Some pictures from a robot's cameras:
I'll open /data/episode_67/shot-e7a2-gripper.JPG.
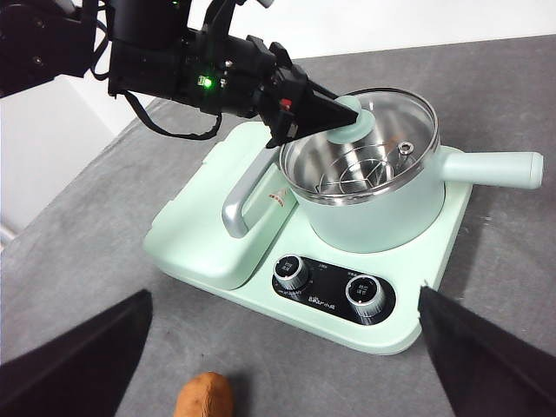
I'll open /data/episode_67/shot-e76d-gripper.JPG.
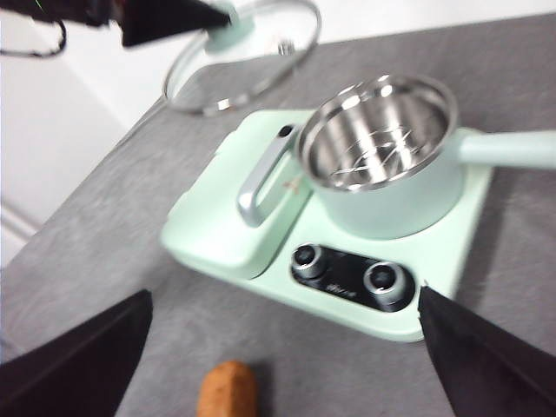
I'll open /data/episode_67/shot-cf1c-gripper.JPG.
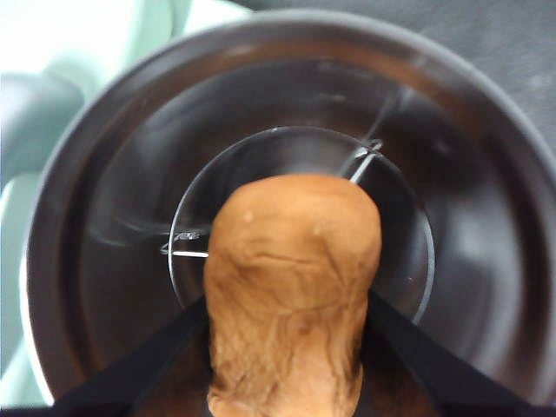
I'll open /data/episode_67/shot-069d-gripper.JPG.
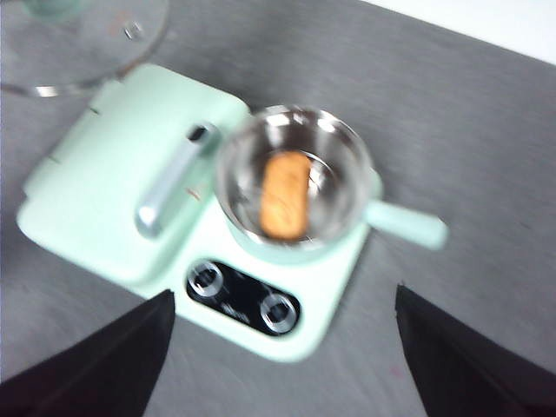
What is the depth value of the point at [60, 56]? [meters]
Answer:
0.606
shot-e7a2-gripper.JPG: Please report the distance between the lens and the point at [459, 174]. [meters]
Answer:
0.358
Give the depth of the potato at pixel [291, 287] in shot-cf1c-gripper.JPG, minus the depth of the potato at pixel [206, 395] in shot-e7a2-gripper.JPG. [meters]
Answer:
-0.282
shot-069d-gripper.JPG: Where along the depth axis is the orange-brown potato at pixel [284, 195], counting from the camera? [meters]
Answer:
0.377
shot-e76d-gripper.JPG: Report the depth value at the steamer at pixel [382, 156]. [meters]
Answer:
0.410
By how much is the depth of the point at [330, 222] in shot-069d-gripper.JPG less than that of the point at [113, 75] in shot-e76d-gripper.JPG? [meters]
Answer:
0.933
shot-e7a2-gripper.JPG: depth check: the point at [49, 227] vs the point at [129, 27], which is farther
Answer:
point at [49, 227]
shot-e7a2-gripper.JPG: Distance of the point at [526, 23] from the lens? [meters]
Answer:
0.614
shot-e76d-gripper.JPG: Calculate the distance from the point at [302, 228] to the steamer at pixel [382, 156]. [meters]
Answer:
0.121
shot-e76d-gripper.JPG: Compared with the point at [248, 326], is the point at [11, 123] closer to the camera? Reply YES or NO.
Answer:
NO
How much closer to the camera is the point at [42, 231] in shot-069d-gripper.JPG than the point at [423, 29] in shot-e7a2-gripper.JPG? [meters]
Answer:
0.286
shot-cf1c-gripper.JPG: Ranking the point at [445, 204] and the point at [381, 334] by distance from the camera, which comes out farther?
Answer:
point at [445, 204]
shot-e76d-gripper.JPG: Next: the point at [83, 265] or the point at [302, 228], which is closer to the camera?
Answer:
point at [302, 228]
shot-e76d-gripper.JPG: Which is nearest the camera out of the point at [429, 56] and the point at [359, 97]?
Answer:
point at [359, 97]
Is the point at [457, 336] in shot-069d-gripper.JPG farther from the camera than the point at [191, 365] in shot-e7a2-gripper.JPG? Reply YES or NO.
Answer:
NO
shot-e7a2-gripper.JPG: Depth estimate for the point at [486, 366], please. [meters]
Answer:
0.087
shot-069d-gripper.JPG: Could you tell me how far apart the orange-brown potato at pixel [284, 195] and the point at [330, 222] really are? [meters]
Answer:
0.051
